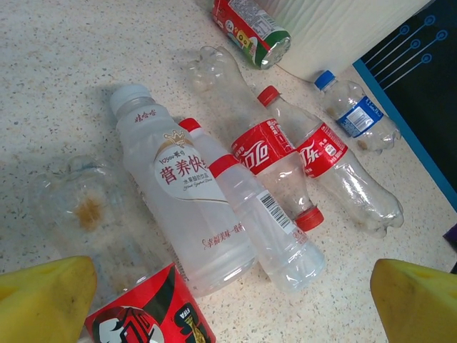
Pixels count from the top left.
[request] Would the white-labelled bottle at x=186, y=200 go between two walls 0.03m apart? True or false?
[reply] false
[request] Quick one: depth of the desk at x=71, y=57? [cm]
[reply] 30.4cm
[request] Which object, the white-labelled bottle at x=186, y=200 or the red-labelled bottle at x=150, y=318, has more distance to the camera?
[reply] the white-labelled bottle
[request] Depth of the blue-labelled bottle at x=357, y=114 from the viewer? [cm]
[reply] 42.5cm
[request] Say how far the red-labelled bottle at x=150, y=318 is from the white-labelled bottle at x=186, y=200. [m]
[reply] 0.086m
